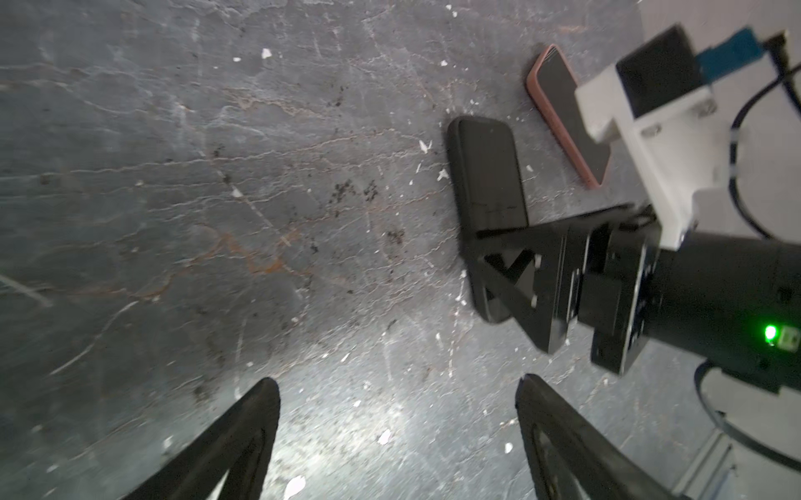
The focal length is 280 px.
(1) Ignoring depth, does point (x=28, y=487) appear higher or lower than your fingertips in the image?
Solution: In the image, point (x=28, y=487) appears lower than the fingertips.
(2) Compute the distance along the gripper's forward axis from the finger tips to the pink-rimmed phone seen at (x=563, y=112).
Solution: Around 26.3 cm to go.
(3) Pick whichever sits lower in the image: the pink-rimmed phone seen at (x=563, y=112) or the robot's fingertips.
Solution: In the image, the robot's fingertips appear lower than the pink-rimmed phone seen at (x=563, y=112).
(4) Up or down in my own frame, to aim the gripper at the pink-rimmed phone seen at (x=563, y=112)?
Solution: Move up.
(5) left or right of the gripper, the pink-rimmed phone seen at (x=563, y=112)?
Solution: Right, as far as I can tell.
